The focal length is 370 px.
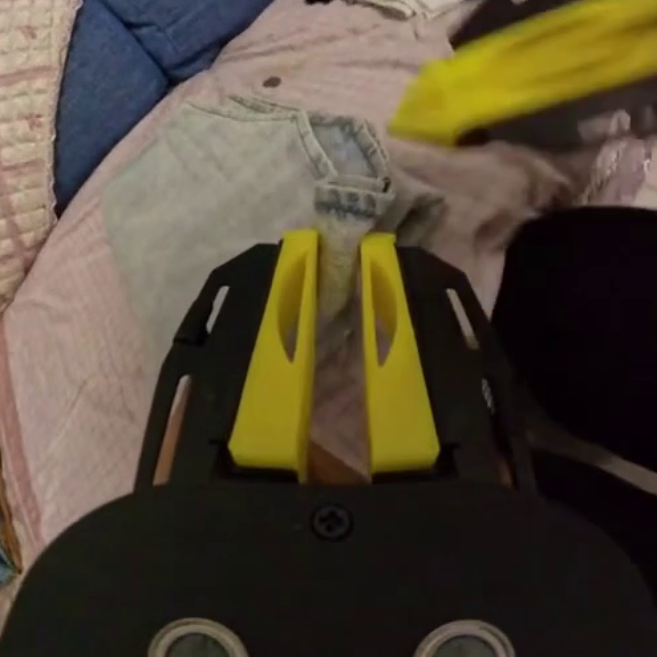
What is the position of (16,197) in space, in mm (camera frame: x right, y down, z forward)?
(-823, -286, 733)

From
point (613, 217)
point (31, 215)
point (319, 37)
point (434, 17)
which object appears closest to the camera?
point (613, 217)

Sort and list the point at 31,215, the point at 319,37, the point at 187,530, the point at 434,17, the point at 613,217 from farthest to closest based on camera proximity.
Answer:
1. the point at 31,215
2. the point at 319,37
3. the point at 434,17
4. the point at 613,217
5. the point at 187,530

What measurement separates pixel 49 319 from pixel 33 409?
0.678 ft

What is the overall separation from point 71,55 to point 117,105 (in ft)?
0.639

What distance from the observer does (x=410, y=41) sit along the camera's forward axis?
1.676 ft

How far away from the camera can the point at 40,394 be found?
0.660m

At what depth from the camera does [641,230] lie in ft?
0.888

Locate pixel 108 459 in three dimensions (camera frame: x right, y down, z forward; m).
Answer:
(-0.331, 0.216, 0.511)

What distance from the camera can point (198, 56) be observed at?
83.0cm

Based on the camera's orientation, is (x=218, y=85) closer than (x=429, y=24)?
No

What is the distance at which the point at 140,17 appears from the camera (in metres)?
0.701

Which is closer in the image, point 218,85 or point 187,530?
point 187,530

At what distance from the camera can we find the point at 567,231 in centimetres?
32.2

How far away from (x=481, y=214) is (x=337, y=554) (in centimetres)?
40.2

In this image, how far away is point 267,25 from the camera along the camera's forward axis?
2.569 feet

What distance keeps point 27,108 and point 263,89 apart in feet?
2.060

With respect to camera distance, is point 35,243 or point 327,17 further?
point 35,243

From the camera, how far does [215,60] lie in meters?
0.844

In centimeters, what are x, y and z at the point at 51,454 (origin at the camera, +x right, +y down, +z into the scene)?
(-51.4, 26.7, 58.8)

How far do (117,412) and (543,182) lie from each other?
0.672 metres

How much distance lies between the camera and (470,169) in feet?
1.283

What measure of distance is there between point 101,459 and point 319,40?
896mm
